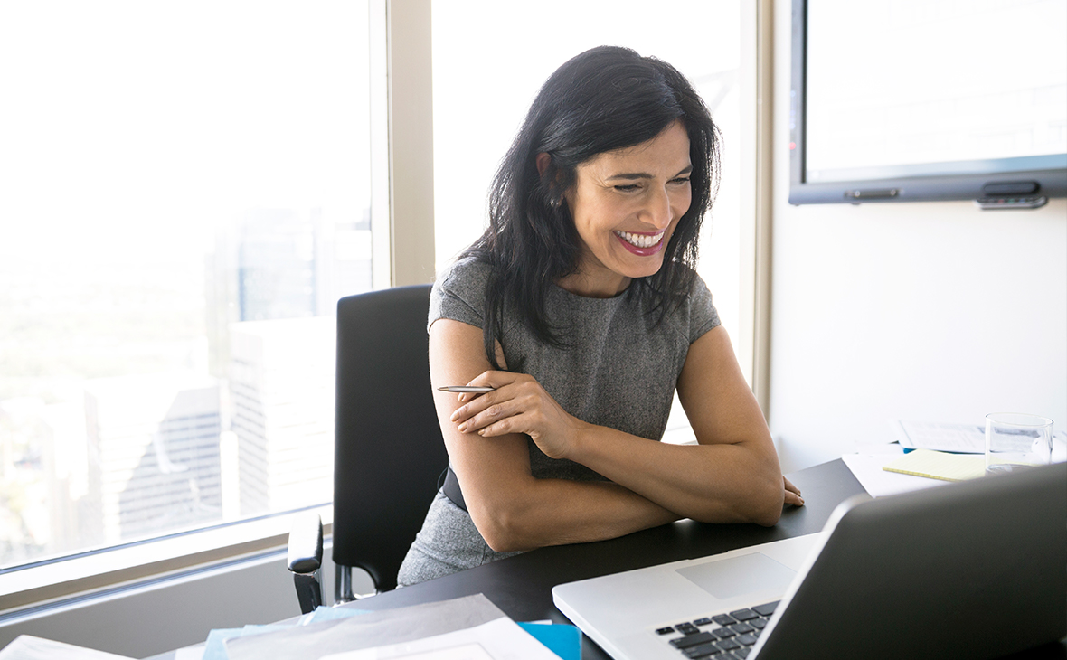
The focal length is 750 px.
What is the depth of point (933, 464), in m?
1.329
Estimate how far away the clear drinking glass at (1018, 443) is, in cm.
123.6
